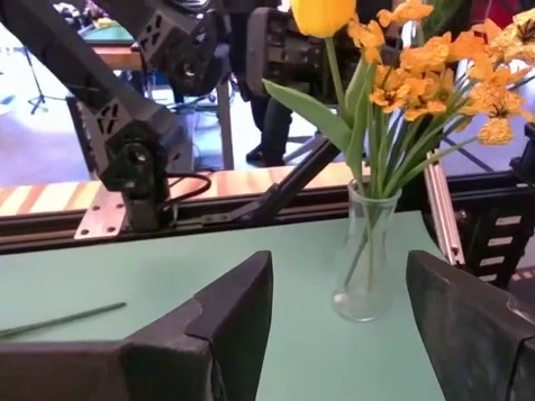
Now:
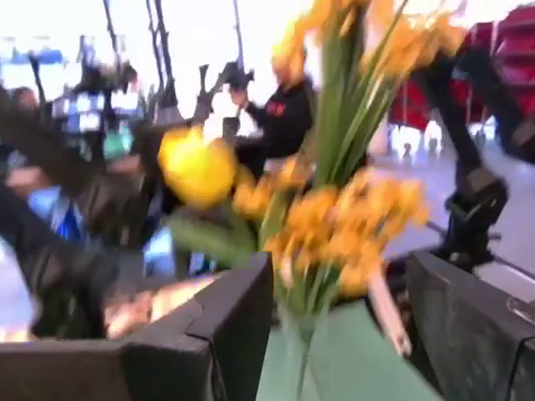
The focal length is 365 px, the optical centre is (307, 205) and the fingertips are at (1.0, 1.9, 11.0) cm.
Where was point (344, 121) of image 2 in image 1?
out of view
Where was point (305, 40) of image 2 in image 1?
out of view
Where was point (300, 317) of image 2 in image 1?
[374, 196]
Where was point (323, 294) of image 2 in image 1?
[403, 176]
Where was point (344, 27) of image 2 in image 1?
out of view
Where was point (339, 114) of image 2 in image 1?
out of view
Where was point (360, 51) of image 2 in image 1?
out of view
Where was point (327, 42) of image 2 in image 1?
out of view
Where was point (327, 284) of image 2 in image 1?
[410, 168]
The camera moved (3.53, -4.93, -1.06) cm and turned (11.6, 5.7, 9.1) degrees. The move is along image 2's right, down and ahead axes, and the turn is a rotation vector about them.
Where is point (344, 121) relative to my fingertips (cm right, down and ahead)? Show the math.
Same point in image 1: out of view, so can't triangulate
Estimated depth ≈ 22.9 cm
Right of the camera = (x - centre x) * depth / focal length = (344 - 307) * 22.9 / 365 = 2.3 cm
Down from the camera = (y - centre y) * depth / focal length = (121 - 205) * 22.9 / 365 = -5.3 cm
From the fingertips = (right, down, depth) - fingertips = (2.3, -5.3, 22.9) - (1.0, 1.9, 11.0) = (1.3, -7.2, 11.9) cm
Between the fingers? no
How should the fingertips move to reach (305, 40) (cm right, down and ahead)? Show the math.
Same point in image 1: out of view, so can't triangulate
Estimated depth ≈ 22.6 cm
Right of the camera = (x - centre x) * depth / focal length = (305 - 307) * 22.6 / 365 = -0.1 cm
Down from the camera = (y - centre y) * depth / focal length = (40 - 205) * 22.6 / 365 = -10.2 cm
From the fingertips = (right, down, depth) - fingertips = (-0.1, -10.2, 22.6) - (1.0, 1.9, 11.0) = (-1.1, -12.1, 11.6) cm
Between the fingers? no
